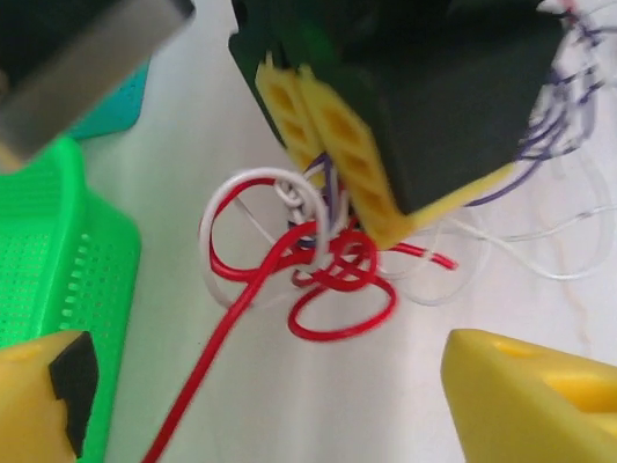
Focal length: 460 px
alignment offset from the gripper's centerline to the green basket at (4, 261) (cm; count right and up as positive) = -23.2, -16.3
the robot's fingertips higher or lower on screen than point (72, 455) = higher
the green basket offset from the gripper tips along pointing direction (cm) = 26.1
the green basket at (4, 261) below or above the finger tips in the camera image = above
